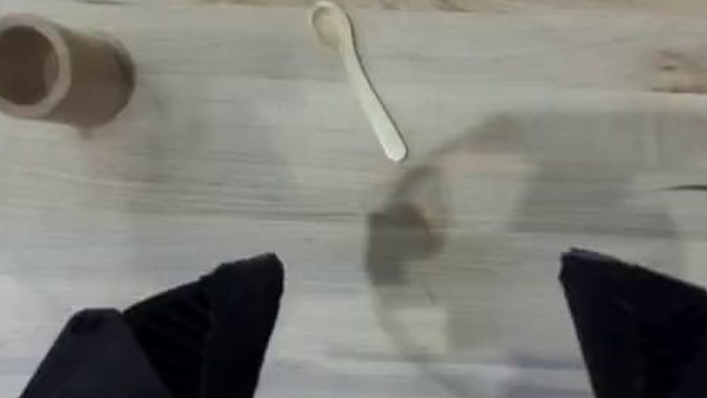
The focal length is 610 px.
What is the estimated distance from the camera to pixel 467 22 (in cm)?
38.4

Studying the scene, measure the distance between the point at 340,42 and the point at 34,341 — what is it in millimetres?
287

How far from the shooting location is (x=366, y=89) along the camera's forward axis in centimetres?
39.4

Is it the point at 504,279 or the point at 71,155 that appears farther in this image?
the point at 71,155

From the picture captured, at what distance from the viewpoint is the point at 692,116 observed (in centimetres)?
36.8

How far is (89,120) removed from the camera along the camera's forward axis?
40.5 centimetres

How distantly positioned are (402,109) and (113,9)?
0.196 metres

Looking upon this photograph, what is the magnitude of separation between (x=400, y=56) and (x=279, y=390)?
234mm

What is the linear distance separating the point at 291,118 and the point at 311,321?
0.134 meters

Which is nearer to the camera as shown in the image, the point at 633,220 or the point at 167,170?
the point at 633,220

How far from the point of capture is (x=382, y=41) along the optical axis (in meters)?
0.393

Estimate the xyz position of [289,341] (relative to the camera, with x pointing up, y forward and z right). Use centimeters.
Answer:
(-9.5, 41.1, -4.2)

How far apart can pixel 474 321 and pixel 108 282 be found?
24.5 centimetres

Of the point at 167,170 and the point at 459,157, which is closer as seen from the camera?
the point at 459,157

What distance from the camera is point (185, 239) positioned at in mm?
418

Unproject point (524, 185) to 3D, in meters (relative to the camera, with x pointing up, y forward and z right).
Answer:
(0.009, 0.384, 0.109)

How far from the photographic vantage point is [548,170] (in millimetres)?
382

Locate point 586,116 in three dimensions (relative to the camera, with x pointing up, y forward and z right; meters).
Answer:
(0.052, 0.377, 0.147)

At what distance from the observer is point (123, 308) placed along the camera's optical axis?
427mm

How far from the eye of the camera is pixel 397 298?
400mm

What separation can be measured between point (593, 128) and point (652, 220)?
0.070 m
